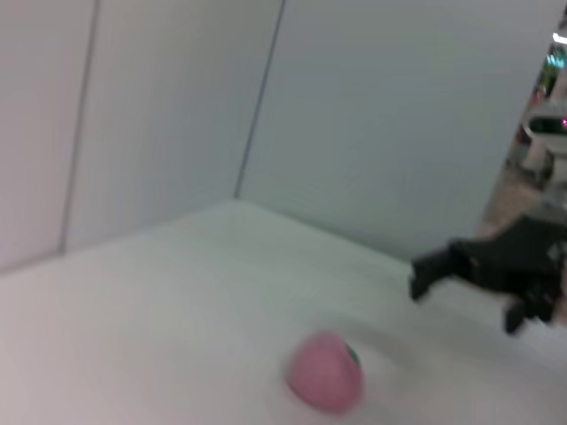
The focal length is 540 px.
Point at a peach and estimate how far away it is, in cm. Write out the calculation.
Location: (325, 373)
Endpoints: (299, 347), (355, 403)
Size in pixels = sqrt((355 - 299)^2 + (403 - 347)^2) = 79 px
Real size: about 6.0 cm
Depth = focal length * real size / size in pixels = 540 * 6.0 / 79 = 41.0 cm
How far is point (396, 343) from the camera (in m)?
0.564
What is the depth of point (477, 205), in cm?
76.9
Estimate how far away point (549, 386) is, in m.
0.566
